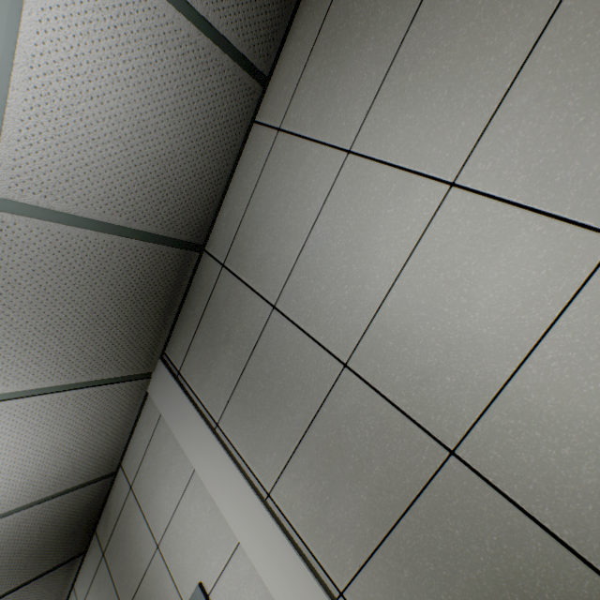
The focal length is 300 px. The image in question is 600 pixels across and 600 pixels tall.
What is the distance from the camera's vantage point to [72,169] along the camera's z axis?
1.26 metres

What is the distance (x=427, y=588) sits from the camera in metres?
1.06

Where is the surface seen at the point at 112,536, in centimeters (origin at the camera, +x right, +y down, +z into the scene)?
(-155, 195, 247)

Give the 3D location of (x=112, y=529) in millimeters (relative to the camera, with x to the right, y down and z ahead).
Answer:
(-1555, 1897, 2482)

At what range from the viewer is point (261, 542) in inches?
58.5

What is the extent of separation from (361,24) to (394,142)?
1.99ft

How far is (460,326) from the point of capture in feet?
3.43

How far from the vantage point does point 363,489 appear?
1.22 m

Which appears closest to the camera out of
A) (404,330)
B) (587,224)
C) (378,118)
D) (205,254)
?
(587,224)

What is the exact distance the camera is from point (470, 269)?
1.04 m

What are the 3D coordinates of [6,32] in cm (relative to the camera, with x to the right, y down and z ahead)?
(-96, -87, 98)

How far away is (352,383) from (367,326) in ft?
0.83

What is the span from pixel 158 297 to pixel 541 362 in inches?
74.3

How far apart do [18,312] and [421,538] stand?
6.39 feet

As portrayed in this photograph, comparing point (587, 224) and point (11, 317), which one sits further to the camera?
point (11, 317)

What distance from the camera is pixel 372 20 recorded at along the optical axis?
1.31 m

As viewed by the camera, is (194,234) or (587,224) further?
(194,234)

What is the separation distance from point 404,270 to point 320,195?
554 millimetres

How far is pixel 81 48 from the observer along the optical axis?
3.61 feet

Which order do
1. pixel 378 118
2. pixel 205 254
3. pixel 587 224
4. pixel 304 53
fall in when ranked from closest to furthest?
pixel 587 224
pixel 378 118
pixel 304 53
pixel 205 254

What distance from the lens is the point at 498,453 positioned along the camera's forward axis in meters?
0.96

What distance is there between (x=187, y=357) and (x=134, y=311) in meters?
0.44

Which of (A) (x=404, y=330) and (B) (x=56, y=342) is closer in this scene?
(A) (x=404, y=330)
